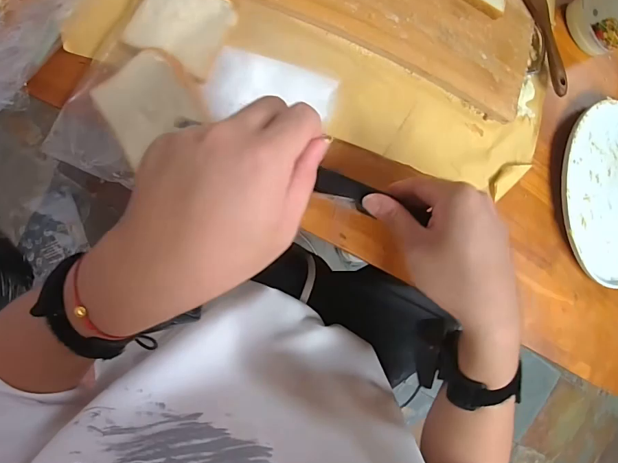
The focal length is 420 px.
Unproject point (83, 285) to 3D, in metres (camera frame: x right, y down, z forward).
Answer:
(-0.130, 0.032, 0.219)

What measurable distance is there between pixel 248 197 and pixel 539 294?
1.276 ft

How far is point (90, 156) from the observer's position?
13.85 inches

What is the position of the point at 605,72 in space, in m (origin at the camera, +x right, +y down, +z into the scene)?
(0.417, -0.211, 0.444)

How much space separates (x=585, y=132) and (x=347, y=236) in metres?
0.330

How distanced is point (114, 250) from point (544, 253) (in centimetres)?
44.3

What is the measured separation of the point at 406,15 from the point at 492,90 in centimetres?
11.7

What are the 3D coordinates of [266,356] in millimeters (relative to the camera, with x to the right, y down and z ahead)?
(-41, 126, 412)

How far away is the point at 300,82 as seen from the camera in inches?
14.92

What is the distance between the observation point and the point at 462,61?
1.280 feet

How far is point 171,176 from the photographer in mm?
214

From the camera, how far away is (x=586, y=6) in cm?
38.8

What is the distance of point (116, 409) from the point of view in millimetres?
241

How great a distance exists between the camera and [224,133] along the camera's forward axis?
0.209 meters

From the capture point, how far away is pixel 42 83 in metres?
0.347

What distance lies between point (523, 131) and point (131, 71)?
41.3 centimetres

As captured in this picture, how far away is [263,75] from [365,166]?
0.127 m

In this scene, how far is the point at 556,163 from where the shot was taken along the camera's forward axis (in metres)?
0.433
